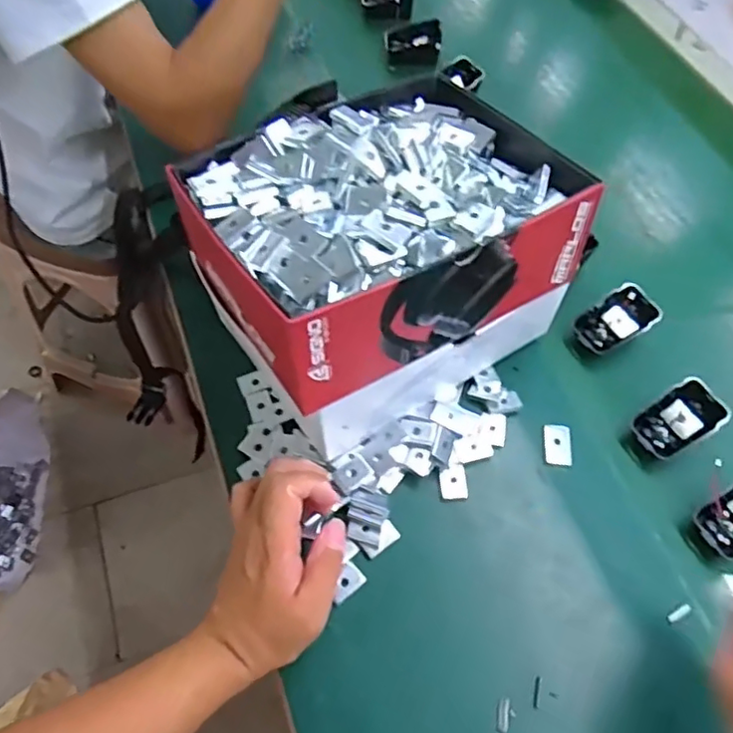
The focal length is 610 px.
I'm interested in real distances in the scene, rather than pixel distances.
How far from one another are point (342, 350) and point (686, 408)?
310mm

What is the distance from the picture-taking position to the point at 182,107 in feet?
1.934

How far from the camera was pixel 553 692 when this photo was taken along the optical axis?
0.417 metres

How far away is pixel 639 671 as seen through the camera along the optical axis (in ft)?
1.392

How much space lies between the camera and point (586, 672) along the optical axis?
0.422m

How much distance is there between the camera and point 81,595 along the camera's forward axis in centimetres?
114.9

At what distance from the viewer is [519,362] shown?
1.798 feet

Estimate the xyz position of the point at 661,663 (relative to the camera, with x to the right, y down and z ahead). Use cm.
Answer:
(20.4, 20.6, 42.5)

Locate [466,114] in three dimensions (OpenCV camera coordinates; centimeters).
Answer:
(7.8, -19.6, 47.8)

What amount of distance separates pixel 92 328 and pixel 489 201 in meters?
1.067

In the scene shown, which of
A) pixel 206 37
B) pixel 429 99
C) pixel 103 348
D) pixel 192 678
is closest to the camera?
pixel 192 678

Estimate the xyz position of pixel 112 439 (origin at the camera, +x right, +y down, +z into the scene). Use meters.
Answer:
(-0.523, 0.150, 1.263)

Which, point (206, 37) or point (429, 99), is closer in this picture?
point (429, 99)

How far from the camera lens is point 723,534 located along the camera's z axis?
47.0cm

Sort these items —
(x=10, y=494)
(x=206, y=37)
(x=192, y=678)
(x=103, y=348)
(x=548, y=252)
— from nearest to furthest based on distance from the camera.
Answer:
1. (x=192, y=678)
2. (x=548, y=252)
3. (x=206, y=37)
4. (x=10, y=494)
5. (x=103, y=348)

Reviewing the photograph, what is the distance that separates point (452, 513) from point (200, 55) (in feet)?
1.549

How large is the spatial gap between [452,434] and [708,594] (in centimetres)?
21.7

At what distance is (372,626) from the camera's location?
0.437 meters

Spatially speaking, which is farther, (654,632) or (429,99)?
(429,99)

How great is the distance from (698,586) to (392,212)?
350 millimetres

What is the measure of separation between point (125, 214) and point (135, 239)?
1.09 inches

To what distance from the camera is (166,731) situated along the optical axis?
0.344m

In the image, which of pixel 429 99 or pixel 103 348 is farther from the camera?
pixel 103 348
